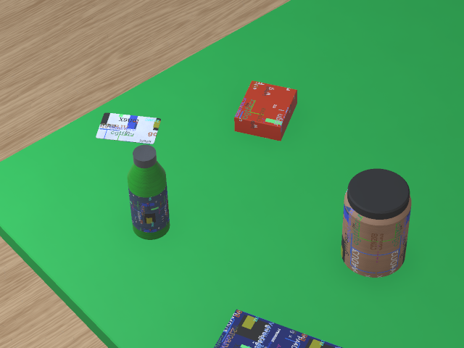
Which is nearer in depth, the spot at pixel (57, 3) or the card at (128, 128)?
Answer:
card at (128, 128)
Q: distance between the box at (265, 110) and the bottle at (148, 194) (m)?
Answer:
0.27
What distance separates the box at (265, 110) from the camera (m)?
Answer:
1.89
how far away is the jar at (375, 222) from the card at (128, 128)
Answer in m.
Answer:
0.45
